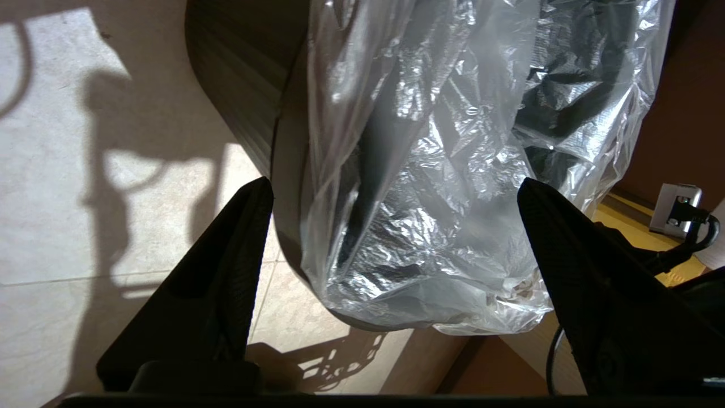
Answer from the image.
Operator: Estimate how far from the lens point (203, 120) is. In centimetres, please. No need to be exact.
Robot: about 38 cm
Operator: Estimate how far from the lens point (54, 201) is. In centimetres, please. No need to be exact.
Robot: about 34 cm
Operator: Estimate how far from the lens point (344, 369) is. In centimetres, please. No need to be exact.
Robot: about 85 cm
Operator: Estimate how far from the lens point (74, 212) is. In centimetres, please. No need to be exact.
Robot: about 36 cm
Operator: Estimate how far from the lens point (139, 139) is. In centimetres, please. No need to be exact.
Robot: about 36 cm
